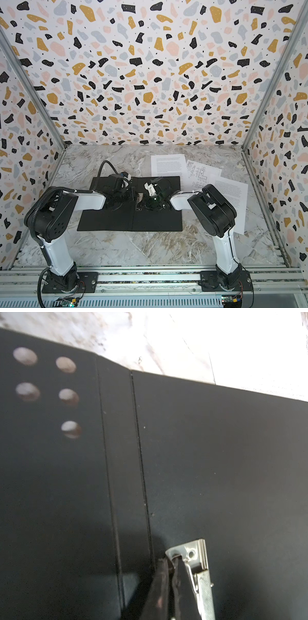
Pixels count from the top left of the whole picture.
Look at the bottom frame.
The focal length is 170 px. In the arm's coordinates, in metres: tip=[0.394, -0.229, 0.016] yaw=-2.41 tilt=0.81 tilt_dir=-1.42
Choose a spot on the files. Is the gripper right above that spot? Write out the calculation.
Files: pixel (250, 352)
Where the gripper would land: (168, 571)
Gap right in the picture ≈ 0.098 m
Gap up in the picture ≈ 0.184 m
Picture right, in the arm's axes = (cos(yaw), sin(yaw)) = (cos(-2.41), sin(-2.41)) = (-0.744, -0.668)
Picture up, in the arm's axes = (-sin(yaw), cos(yaw)) = (0.668, -0.744)
Move = gap right · picture right + gap up · picture up = 0.098 · (-0.744, -0.668) + 0.184 · (0.668, -0.744) = (0.050, -0.202) m
Goal = tip + move = (0.394, -0.229) + (0.050, -0.202) = (0.444, -0.431) m
Distance to move = √(0.050² + (-0.202)²) = 0.208 m
Lined up (within 0.02 m)? 0.208 ≥ 0.02, so no
